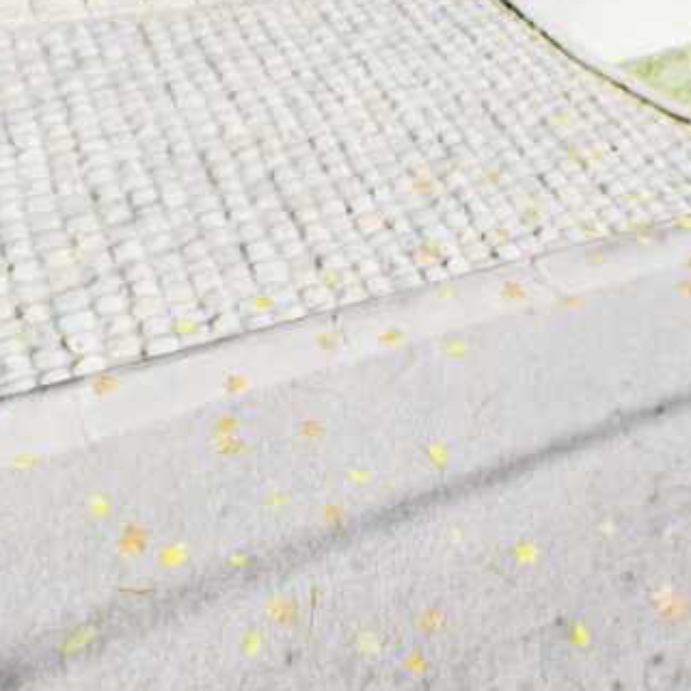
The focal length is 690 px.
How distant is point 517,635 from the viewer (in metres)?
2.92

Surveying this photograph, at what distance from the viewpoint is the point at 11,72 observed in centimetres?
515

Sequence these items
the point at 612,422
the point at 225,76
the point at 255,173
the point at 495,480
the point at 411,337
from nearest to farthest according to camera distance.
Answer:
the point at 495,480
the point at 612,422
the point at 411,337
the point at 255,173
the point at 225,76

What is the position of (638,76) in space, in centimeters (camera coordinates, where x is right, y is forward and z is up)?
(243, 550, 221)

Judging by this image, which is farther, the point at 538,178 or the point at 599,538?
the point at 538,178

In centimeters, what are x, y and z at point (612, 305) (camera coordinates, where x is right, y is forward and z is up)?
(165, 408, 24)

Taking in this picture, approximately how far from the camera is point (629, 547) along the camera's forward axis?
125 inches

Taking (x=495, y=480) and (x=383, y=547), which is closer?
(x=383, y=547)

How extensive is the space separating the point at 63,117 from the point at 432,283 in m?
2.70

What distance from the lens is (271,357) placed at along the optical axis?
3771 millimetres

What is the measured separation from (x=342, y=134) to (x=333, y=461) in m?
2.50

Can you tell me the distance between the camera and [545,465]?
11.2 ft

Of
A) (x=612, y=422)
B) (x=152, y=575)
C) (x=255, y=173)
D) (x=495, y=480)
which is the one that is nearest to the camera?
(x=152, y=575)

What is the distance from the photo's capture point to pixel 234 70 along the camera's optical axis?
5.31 meters

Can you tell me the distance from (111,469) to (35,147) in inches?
92.9

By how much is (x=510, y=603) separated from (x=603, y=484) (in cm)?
81

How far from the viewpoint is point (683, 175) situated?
192 inches

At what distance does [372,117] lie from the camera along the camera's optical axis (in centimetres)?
501

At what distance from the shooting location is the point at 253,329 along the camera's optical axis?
3.88m

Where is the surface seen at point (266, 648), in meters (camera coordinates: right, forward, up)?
(-0.31, 2.89, -1.26)

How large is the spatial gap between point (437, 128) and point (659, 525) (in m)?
3.15

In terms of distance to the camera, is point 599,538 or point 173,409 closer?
point 599,538

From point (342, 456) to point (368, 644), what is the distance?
35.3 inches
